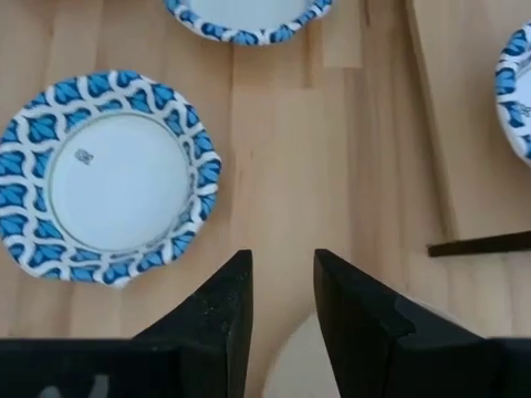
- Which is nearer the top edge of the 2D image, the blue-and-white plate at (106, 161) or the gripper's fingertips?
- the blue-and-white plate at (106, 161)
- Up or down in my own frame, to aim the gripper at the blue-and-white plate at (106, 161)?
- down
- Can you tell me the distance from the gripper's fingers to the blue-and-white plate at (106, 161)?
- ~27.3cm
